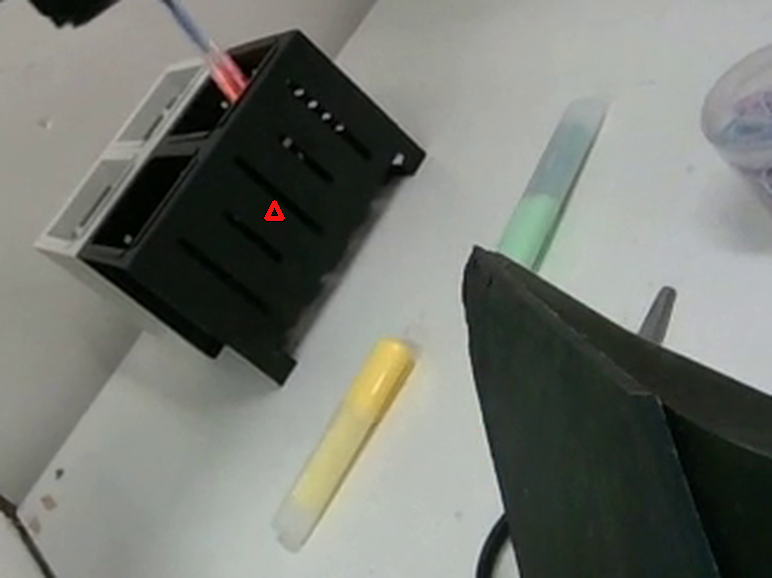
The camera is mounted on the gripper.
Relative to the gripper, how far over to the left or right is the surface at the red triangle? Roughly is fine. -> Right: 21 mm.
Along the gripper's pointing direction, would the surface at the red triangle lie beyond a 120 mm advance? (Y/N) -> Y.
